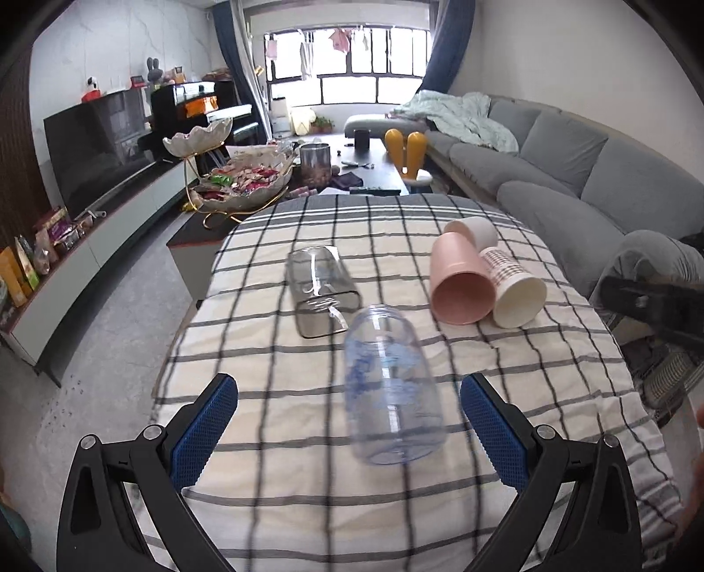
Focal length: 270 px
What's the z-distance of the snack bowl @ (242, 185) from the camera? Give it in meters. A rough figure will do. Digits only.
0.63
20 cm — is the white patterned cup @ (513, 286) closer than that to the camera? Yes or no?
no
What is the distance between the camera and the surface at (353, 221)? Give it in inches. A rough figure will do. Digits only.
18
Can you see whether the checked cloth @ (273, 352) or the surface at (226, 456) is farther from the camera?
checked cloth @ (273, 352)
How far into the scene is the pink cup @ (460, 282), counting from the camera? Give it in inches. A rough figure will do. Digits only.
11
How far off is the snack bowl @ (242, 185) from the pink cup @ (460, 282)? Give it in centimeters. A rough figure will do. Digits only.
60
